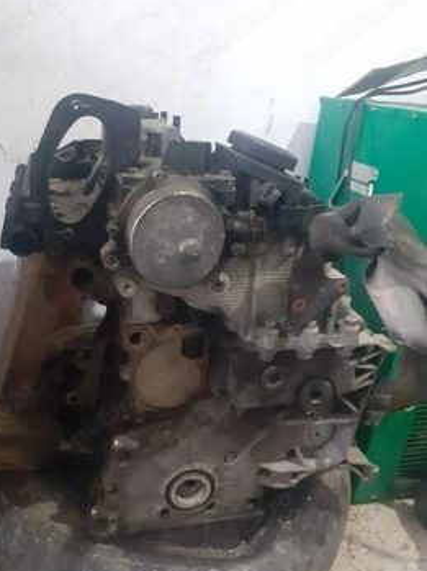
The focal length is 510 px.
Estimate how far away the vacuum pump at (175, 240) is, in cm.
50.2
